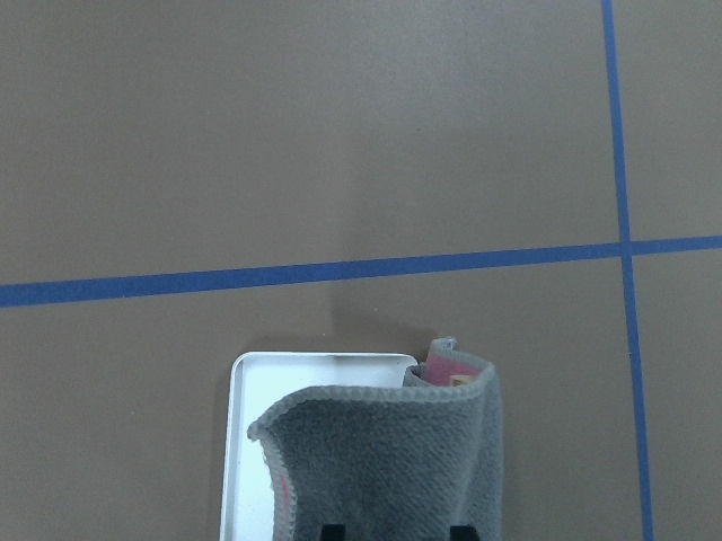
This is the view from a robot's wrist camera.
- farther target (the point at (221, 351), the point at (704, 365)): The point at (704, 365)
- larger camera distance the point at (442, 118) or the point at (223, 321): The point at (442, 118)
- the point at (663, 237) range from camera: 0.39 metres
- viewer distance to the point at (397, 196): 0.31 metres
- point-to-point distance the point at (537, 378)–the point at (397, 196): 0.15 metres
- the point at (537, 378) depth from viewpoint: 0.34 metres
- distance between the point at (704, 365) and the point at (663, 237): 0.11 metres
